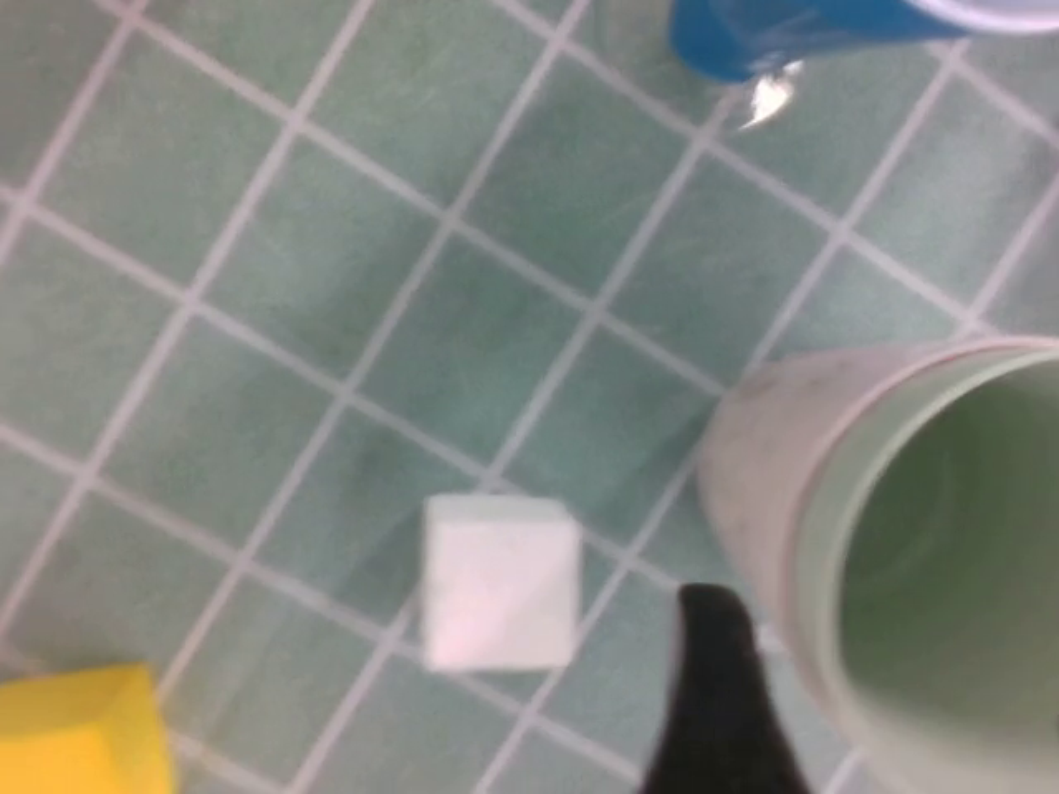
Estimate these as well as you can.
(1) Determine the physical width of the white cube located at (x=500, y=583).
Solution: 3.5 cm
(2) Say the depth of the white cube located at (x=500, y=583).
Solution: 22.2 cm
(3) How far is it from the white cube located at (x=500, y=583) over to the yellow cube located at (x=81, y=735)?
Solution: 9.1 cm
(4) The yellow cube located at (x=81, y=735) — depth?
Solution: 20.9 cm
